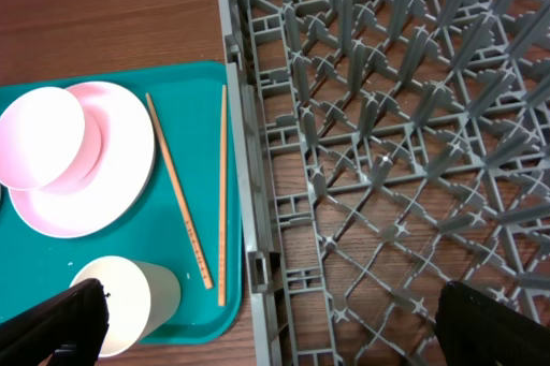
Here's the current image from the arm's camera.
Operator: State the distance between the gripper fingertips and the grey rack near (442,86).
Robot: 238 millimeters.
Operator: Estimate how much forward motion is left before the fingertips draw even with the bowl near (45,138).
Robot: 327 millimeters.
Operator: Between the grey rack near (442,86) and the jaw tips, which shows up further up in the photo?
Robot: The grey rack near (442,86).
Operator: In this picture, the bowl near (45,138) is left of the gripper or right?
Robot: Left.
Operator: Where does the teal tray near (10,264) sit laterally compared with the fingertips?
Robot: Left: 304 millimeters.
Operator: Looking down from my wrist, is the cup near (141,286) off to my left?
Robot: Yes.
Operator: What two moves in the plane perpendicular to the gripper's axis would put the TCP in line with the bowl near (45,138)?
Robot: Left: 278 millimeters, then down: 69 millimeters.
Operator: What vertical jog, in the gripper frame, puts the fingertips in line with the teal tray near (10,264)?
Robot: Down: 194 millimeters.
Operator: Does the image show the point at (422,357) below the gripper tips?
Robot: Yes.
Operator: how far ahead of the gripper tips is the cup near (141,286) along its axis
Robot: 141 millimeters.
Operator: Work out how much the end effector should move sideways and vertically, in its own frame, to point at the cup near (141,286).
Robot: Left: 104 millimeters, then down: 127 millimeters.
